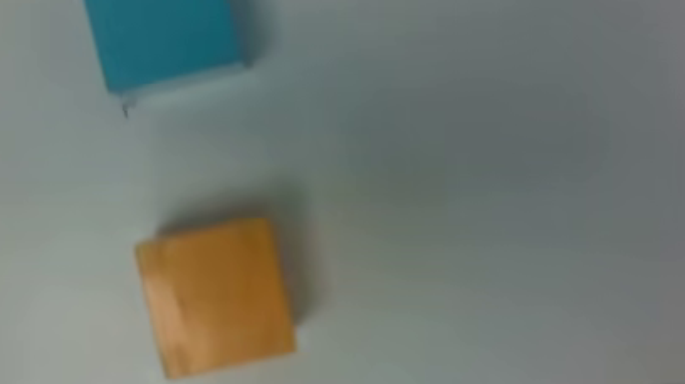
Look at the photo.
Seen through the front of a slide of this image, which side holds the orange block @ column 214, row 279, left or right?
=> left
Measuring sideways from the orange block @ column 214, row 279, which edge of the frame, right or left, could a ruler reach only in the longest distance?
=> right
